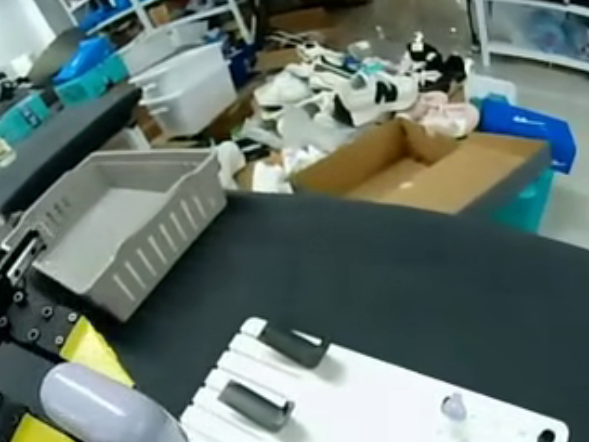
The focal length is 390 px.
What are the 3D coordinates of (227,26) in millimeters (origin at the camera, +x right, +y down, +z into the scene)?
(-563, -1899, 3409)

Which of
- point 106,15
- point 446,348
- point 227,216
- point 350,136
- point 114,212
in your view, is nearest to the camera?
point 446,348

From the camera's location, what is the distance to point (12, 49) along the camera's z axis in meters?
3.413

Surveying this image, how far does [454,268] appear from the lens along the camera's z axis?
35.2 cm

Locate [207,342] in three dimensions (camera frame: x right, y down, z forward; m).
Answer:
(-0.085, 0.117, 0.360)

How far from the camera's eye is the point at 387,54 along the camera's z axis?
287.1 cm

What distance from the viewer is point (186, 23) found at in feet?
10.814

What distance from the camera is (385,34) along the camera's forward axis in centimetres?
330.9

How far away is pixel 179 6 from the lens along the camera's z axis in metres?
3.389

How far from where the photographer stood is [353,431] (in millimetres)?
253

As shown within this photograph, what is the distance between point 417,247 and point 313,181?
44.5cm

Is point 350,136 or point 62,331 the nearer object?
point 62,331

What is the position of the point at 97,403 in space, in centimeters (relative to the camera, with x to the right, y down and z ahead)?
(-6.2, 5.5, 10.1)

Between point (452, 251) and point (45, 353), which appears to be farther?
point (452, 251)

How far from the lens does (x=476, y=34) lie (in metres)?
2.793

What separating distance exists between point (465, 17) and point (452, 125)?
349.5 centimetres

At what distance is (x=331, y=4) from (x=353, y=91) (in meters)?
4.236

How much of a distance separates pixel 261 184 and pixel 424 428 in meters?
0.725

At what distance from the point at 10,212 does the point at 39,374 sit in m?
0.862

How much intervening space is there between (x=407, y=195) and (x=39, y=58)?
4.265m

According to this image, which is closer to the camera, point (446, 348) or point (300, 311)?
point (446, 348)

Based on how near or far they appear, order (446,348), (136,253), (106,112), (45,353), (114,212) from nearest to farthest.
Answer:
(45,353) < (446,348) < (136,253) < (114,212) < (106,112)

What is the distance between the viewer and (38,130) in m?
1.606
